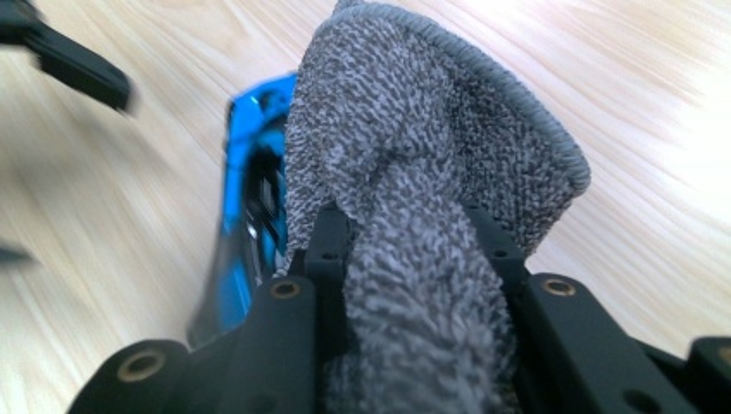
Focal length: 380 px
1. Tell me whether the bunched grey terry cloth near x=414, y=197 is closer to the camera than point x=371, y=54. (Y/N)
Y
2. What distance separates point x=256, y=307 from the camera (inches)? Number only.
2.6
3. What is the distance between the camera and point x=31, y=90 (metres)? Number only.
0.226
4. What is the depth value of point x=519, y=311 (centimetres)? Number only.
7.2
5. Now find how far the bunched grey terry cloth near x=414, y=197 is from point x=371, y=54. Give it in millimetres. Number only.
51
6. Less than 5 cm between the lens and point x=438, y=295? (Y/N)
N
